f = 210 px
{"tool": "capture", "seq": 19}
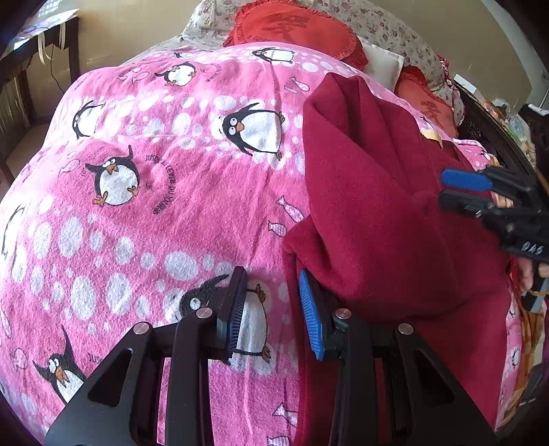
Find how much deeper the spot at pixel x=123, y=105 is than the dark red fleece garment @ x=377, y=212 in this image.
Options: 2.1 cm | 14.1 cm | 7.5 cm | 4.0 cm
4.0 cm
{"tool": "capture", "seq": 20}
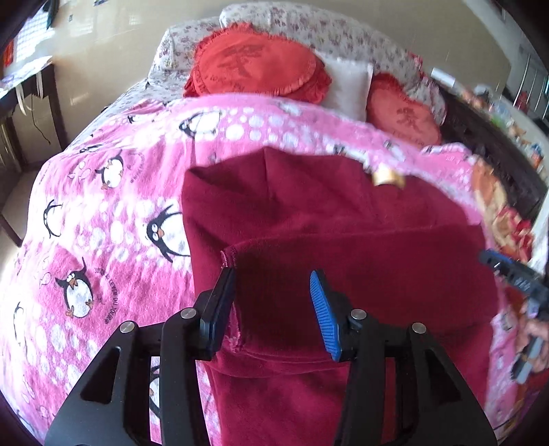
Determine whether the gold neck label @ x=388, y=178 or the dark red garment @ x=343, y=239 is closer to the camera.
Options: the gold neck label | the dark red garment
the dark red garment
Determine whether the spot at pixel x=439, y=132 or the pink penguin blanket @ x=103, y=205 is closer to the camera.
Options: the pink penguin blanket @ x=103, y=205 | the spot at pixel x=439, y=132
the pink penguin blanket @ x=103, y=205
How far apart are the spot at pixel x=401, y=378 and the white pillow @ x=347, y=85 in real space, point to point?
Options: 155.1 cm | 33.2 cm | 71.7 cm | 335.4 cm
71.7 cm
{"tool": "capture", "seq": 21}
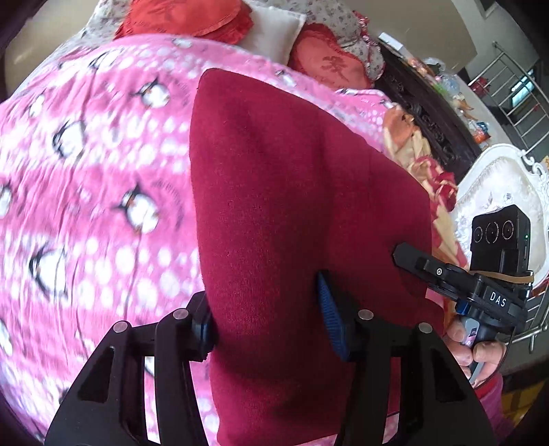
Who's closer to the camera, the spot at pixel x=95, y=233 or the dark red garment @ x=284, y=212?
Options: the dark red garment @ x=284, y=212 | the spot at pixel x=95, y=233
the dark red garment @ x=284, y=212
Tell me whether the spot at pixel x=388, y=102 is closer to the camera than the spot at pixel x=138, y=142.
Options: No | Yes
No
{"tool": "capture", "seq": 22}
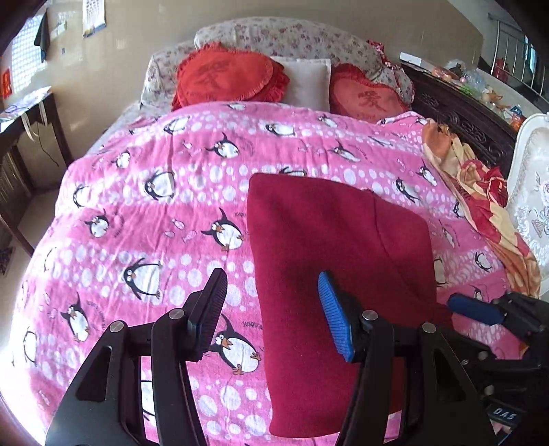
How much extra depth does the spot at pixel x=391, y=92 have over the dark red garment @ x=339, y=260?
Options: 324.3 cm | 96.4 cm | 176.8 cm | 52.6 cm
52.6 cm
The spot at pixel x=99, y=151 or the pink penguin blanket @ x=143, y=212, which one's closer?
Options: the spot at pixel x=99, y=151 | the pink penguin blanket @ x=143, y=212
the pink penguin blanket @ x=143, y=212
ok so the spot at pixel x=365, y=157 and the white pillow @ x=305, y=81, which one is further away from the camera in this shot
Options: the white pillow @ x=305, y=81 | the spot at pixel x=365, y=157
the white pillow @ x=305, y=81
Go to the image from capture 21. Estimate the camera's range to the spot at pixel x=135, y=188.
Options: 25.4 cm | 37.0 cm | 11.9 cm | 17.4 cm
17.4 cm
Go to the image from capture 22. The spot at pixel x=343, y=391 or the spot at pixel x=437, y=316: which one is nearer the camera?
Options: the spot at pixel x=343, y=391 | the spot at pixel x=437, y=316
the spot at pixel x=343, y=391
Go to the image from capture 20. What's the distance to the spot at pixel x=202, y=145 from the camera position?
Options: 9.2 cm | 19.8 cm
19.8 cm
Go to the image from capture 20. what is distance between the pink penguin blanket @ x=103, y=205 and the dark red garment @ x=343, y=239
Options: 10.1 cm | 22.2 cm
22.2 cm
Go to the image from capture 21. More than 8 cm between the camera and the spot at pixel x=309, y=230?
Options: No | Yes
Yes
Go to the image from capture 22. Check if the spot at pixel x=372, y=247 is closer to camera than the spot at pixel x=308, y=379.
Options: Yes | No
No
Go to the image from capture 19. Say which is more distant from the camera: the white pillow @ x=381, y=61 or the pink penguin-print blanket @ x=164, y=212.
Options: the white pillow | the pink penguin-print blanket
the white pillow
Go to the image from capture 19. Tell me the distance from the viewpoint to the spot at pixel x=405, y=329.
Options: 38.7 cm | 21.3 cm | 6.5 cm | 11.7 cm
6.5 cm
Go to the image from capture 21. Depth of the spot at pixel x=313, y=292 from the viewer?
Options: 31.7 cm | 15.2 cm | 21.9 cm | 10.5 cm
10.5 cm
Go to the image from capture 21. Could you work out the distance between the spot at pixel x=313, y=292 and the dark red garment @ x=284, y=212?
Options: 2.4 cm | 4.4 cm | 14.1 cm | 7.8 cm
4.4 cm
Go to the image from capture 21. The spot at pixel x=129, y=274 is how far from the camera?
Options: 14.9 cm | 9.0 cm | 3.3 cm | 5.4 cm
14.9 cm
